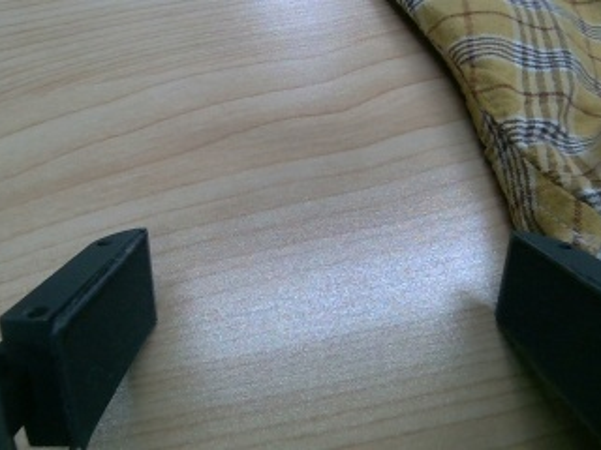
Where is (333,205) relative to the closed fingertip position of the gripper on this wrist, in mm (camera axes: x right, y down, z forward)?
(2, -13, 1)

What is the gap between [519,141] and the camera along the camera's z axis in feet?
0.368

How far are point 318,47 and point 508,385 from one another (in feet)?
0.396

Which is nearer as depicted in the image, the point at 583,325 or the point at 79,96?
the point at 583,325

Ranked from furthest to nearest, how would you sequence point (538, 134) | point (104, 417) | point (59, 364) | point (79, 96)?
point (79, 96)
point (538, 134)
point (104, 417)
point (59, 364)

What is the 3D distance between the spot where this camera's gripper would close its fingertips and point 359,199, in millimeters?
18

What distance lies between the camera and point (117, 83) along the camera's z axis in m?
0.137

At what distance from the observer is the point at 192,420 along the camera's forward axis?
89mm

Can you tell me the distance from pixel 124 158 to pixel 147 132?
1.1 cm

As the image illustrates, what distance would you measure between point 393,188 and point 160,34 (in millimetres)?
104

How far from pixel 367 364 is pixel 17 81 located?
0.145m

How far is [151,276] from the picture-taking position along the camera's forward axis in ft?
0.280

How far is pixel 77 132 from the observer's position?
0.126 metres

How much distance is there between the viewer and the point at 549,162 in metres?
0.108

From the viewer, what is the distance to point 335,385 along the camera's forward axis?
0.093 m

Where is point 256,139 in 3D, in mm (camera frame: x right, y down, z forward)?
(-14, -26, 126)

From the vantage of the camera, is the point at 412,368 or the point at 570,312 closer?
the point at 570,312

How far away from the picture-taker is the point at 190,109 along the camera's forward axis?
131mm

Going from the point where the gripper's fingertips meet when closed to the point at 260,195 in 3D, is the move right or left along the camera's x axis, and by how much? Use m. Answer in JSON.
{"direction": "left", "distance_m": 0.019}

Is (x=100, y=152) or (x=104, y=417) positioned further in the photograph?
(x=100, y=152)

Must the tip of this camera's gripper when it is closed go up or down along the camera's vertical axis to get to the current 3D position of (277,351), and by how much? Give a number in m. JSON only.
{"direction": "down", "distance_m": 0.022}

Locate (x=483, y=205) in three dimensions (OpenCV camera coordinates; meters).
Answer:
(0.052, -0.006, 0.116)

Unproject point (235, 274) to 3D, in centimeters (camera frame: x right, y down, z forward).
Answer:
(-1.7, 1.3, 10.5)

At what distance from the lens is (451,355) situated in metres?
0.096

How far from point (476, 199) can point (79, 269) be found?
0.332 ft

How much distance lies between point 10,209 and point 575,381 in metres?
0.139

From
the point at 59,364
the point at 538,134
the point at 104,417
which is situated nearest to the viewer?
the point at 59,364
